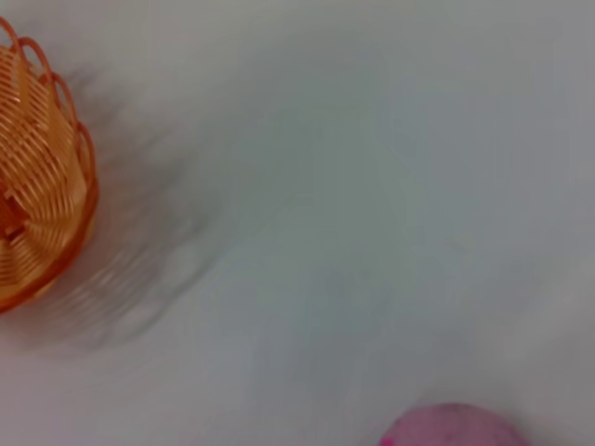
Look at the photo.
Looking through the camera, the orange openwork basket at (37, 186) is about 28 cm away.
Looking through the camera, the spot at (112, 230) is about 28 cm away.
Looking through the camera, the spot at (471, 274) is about 25 cm away.
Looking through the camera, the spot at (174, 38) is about 33 cm away.
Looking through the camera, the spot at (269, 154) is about 29 cm away.
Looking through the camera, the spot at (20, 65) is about 28 cm away.
